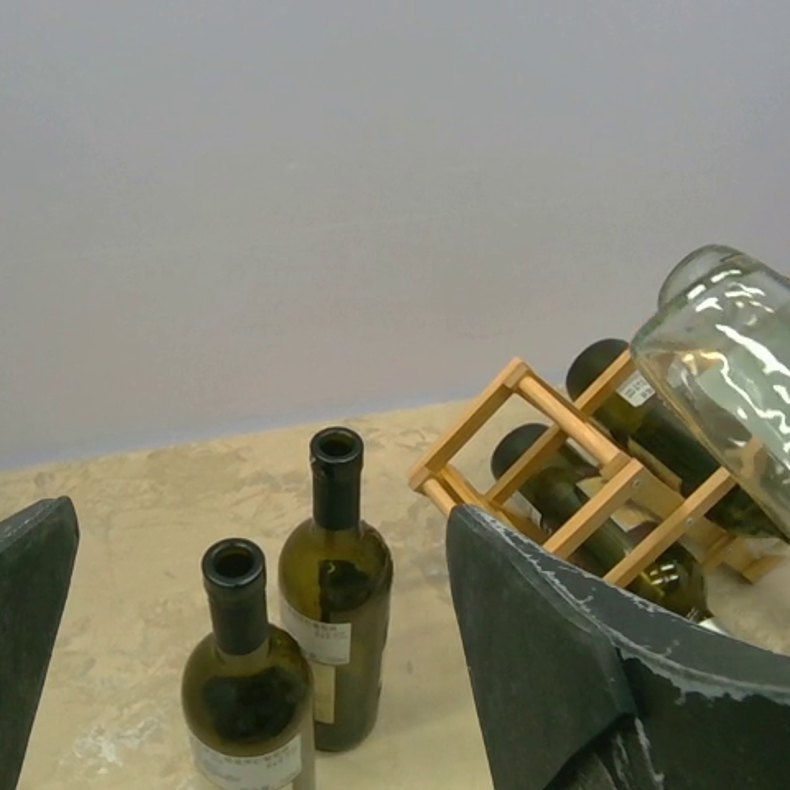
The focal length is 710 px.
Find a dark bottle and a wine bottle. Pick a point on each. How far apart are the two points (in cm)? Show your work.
Dark bottle: at (672, 585), depth: about 53.9 cm
Wine bottle: at (336, 560), depth: about 42.6 cm
Gap in the image plane: about 26.8 cm
Depth gap = 53.9 - 42.6 = 11.3 cm
Distance = sqrt(gap in the image plane^2 + depth gap^2) = sqrt(26.8^2 + 11.3^2) = 29.1 cm
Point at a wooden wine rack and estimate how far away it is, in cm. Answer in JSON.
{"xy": [438, 481], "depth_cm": 54.6}
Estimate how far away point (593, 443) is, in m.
0.464
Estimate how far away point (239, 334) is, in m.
0.775
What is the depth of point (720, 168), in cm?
76.5
